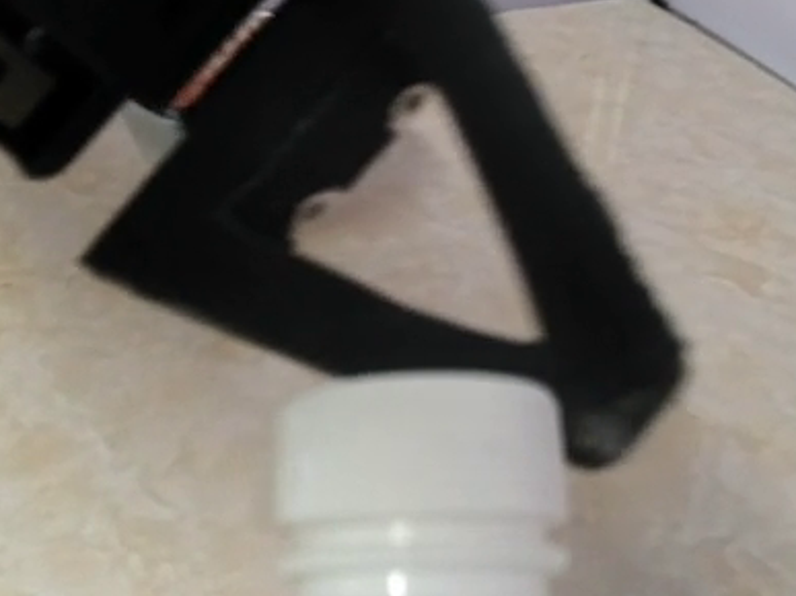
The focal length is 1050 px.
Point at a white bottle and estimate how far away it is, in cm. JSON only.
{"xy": [420, 481], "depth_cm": 7.9}
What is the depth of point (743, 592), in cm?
34.3
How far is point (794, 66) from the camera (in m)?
0.767
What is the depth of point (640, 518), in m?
0.372
